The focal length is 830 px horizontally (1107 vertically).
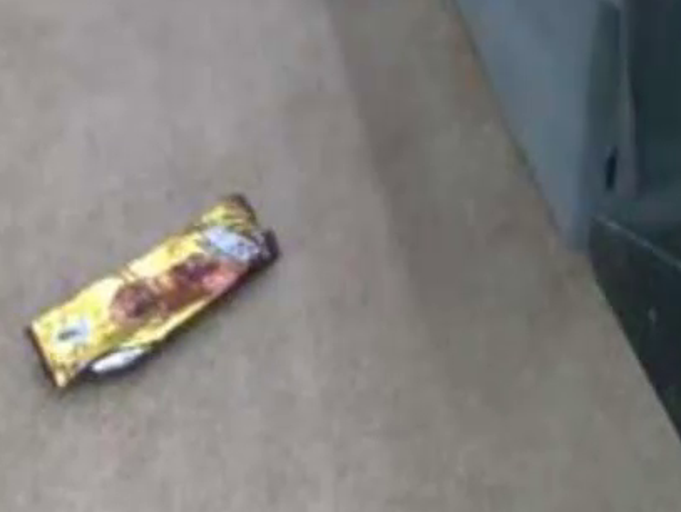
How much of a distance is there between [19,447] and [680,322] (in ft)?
1.811

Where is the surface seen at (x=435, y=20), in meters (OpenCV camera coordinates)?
(0.092, -0.177, 0.838)

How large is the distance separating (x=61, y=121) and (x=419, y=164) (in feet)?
1.170

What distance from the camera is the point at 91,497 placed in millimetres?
560

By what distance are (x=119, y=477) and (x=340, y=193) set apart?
260 millimetres

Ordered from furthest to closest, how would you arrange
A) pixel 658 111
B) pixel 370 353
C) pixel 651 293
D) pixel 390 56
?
pixel 390 56, pixel 370 353, pixel 658 111, pixel 651 293

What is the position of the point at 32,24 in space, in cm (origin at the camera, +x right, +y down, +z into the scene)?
(-35.7, -20.0, 90.2)

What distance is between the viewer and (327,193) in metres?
0.712

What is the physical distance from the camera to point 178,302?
2.090ft

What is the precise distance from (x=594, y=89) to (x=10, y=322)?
0.458 m

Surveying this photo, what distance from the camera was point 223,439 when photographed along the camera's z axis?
0.581 m

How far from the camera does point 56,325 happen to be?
2.033ft

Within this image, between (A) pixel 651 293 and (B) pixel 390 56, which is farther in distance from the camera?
(B) pixel 390 56

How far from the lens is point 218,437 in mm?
583

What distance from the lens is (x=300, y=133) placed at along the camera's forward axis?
2.491 ft

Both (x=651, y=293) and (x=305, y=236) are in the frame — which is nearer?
(x=651, y=293)

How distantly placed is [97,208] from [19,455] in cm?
19.9

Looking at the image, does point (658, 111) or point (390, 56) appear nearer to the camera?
point (658, 111)

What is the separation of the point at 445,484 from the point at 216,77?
1.319ft

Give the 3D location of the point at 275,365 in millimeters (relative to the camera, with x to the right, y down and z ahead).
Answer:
(-50, 60, 614)

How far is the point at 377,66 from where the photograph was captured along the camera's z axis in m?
0.804

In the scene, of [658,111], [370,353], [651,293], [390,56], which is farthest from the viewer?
[390,56]

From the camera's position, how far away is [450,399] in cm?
59.2
